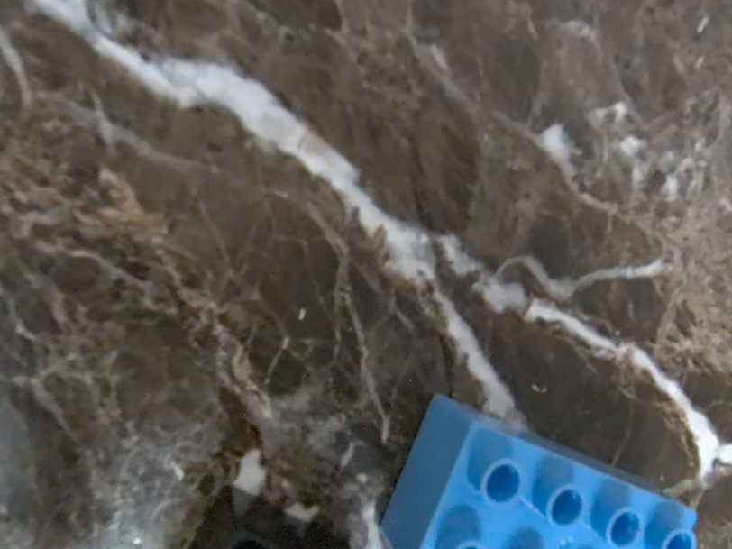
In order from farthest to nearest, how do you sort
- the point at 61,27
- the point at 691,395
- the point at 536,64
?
the point at 691,395, the point at 536,64, the point at 61,27

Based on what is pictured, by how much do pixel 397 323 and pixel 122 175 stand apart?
60mm

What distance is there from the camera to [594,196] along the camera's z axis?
0.140 metres

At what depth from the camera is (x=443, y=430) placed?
4.80 inches

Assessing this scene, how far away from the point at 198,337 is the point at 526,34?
8.9 cm

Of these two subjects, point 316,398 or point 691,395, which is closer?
point 316,398

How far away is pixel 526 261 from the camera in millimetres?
136

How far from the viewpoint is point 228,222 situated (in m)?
0.116

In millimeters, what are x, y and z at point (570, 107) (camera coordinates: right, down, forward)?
(45, -34, 136)

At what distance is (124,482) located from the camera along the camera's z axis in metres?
0.115

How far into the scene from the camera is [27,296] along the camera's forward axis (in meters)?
0.107

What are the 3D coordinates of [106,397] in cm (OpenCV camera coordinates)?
(-4.9, 2.2, 11.3)

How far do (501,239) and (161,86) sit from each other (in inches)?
2.92

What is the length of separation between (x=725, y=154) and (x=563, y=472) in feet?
0.279

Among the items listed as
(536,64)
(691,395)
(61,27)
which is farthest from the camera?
(691,395)

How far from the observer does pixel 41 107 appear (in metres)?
0.105

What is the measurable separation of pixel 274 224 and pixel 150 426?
44 mm

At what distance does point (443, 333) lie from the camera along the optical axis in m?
0.132

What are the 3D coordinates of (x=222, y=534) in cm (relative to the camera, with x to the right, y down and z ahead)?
(-2.6, 4.5, 10.8)

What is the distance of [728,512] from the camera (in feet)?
0.535

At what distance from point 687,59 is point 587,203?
1.55 inches

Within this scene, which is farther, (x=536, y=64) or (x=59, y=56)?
(x=536, y=64)

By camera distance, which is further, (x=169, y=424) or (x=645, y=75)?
(x=645, y=75)
